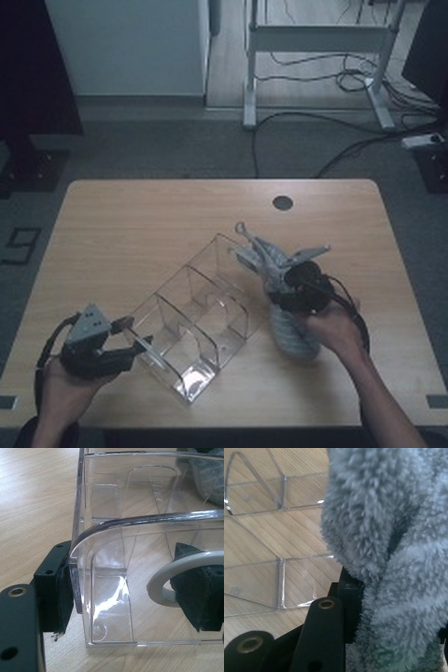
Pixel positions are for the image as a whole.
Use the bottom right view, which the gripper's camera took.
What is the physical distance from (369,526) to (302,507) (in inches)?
6.28

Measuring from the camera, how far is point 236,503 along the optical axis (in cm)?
23.1

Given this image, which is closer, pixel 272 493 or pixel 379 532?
pixel 379 532

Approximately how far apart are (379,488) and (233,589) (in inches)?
6.86

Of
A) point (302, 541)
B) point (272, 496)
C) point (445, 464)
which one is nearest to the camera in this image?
point (445, 464)

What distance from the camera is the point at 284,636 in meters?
0.070

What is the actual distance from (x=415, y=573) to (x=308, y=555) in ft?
0.457

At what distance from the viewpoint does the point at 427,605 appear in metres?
0.063

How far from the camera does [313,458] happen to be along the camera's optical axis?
9.32 inches

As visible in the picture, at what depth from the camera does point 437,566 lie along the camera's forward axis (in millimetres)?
60

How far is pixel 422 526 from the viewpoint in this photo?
63 millimetres

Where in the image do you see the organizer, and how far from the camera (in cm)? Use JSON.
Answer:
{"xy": [240, 541], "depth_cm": 21.2}

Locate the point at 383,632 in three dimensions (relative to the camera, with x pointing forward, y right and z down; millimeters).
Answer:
(70, 17, 26)

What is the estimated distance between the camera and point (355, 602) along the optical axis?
78 millimetres

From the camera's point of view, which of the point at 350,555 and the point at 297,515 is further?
the point at 297,515

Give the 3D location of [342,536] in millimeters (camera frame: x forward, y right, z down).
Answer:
(74, 3, -9)

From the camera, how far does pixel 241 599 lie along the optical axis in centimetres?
19.0

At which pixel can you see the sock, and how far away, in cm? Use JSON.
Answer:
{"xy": [422, 518], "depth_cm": 6.3}
